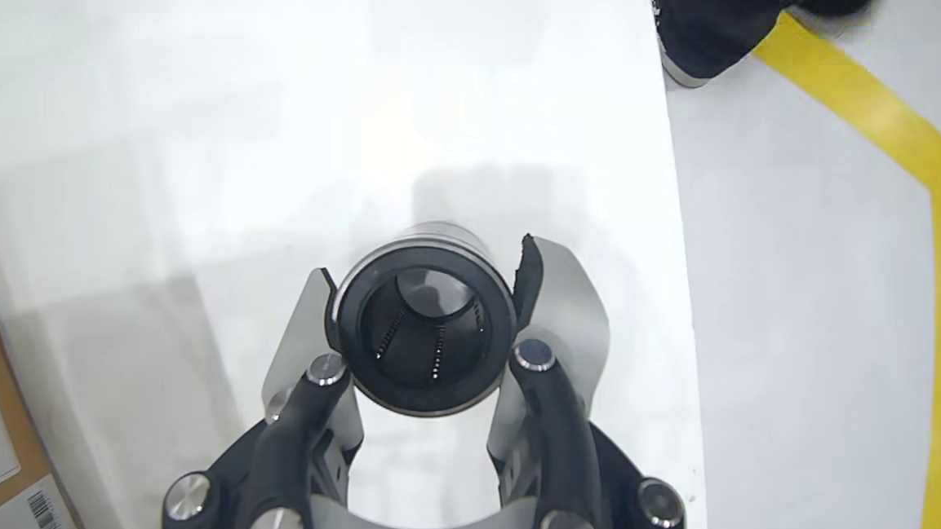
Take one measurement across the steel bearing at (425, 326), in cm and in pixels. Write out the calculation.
Actual span: about 4.8 cm
Endpoints: (375, 251), (477, 403)
Span in the image = sqrt((477 - 375)^2 + (403 - 251)^2) = 183 px
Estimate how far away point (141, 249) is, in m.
0.187
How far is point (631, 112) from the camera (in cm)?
15.0
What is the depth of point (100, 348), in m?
0.201
